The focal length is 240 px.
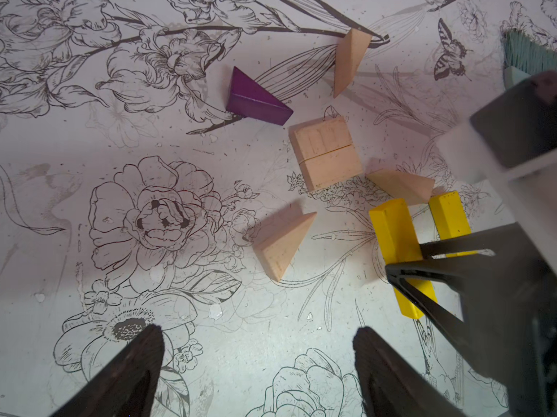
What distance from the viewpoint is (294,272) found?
0.23 m

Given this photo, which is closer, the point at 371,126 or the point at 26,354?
the point at 26,354

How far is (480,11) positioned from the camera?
14.90 inches

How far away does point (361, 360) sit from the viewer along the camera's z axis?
0.09m

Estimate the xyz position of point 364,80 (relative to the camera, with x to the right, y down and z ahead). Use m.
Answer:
(0.099, -0.141, 0.289)

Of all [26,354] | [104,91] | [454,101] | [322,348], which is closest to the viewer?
[26,354]

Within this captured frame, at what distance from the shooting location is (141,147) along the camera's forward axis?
7.82 inches

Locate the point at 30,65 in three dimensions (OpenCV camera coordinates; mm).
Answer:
(-199, -108, 177)

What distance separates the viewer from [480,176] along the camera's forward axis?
0.442 ft

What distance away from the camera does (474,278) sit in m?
0.14

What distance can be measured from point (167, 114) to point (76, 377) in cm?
20.4

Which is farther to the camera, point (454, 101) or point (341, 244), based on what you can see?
point (454, 101)

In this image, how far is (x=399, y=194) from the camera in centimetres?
27.0

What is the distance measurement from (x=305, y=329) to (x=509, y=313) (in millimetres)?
149

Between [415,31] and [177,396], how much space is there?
18.13 inches

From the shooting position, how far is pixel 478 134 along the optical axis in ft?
0.43

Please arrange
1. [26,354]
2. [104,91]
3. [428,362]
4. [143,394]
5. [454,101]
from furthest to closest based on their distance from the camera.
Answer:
[454,101]
[428,362]
[104,91]
[26,354]
[143,394]

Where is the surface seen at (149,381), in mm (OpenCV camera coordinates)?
(-46, 57, 84)

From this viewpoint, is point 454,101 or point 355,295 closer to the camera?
point 355,295

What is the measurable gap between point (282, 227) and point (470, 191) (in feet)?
0.84

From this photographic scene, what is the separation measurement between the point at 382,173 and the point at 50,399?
32.4 cm

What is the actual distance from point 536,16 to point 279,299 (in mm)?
599

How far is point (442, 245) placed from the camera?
20.5 centimetres
